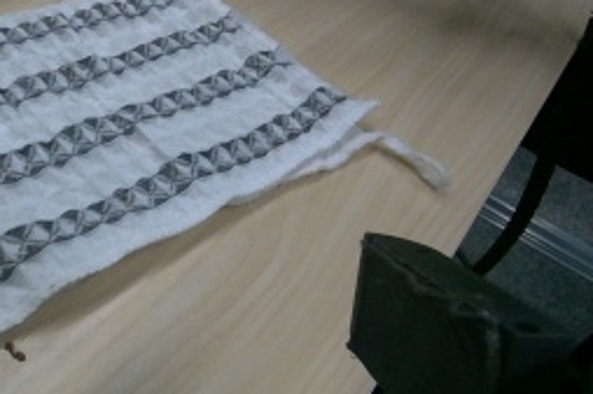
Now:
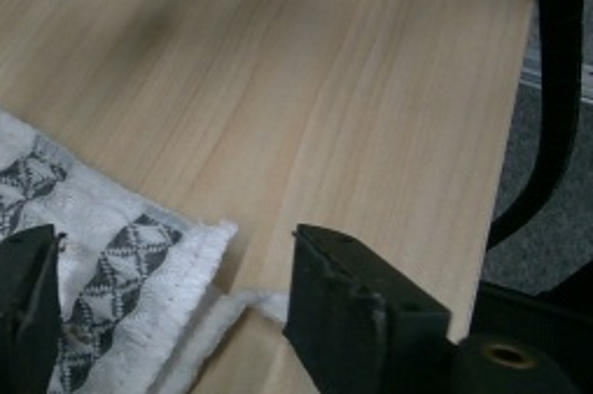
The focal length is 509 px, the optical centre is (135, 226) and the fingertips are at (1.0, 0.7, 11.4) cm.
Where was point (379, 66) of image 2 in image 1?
[460, 79]
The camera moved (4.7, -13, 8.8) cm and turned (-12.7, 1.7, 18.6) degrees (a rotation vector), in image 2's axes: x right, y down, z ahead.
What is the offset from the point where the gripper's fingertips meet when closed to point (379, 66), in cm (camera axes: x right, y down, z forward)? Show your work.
Match in image 1: (460, 79)
Lens distortion: small
With the camera's turn undone = (460, 79) rotated by (12.7, -1.7, -18.6) degrees = (388, -157)
Disparity in y = -157 − 66 = -223 px
Pixels from centre = -157 − 226 = -383 px
Depth = (focal length × move down − pixels from centre × move ahead) ÷ disparity = (509 × (-13) − (-383) × 8.8) ÷ (-223) = (-6617 − (-3370.4)) ÷ (-223) = -3246.6 ÷ (-223) = 14.6 cm
Right of the camera = (x − centre x) × depth ÷ focal length = (379 − 135) × 14.6 ÷ 509 = 7.0 cm
Down from the camera = (y − centre y) × depth ÷ focal length = (66 − 226) × 14.6 ÷ 509 = -4.6 cm
From the fingertips = (right, down, depth) − fingertips = (7.0, -4.6, 14.6) − (1.0, 0.7, 11.4) = (6.0, -5.3, 3.2) cm
Between the fingers? no
